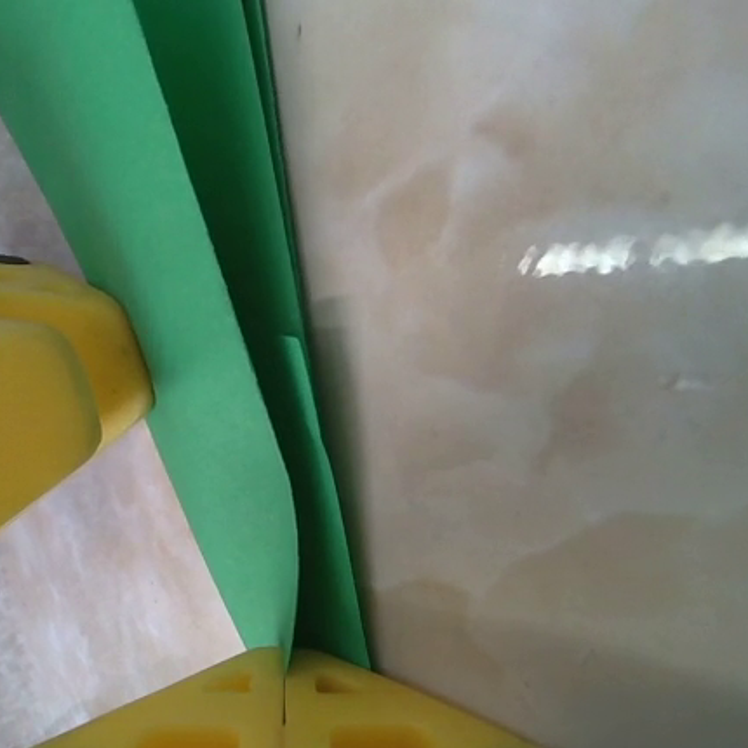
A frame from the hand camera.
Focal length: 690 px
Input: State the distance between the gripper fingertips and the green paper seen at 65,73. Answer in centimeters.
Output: 8.5
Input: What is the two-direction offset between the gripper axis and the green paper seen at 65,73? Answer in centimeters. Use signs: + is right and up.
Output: -2.8, 7.5
